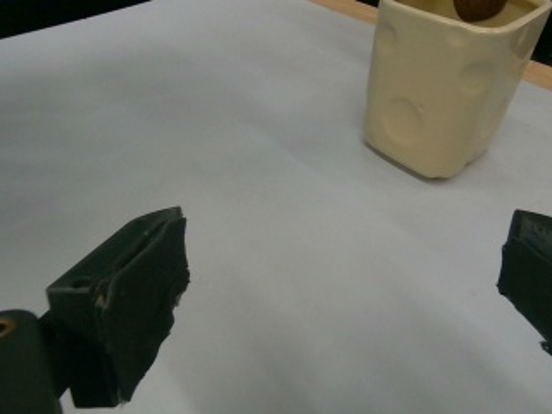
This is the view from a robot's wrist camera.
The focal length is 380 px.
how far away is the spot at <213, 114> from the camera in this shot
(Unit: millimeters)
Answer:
Estimated at 334 mm.
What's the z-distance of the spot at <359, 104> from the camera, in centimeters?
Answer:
Its depth is about 33.4 cm.
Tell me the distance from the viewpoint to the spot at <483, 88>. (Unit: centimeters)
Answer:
Roughly 20.3 cm from the viewpoint.
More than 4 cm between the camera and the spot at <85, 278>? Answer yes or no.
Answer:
Yes.
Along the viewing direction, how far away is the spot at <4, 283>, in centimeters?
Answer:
22.6 cm, roughly.
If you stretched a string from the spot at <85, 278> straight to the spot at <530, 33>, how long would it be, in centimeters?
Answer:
24.9 cm
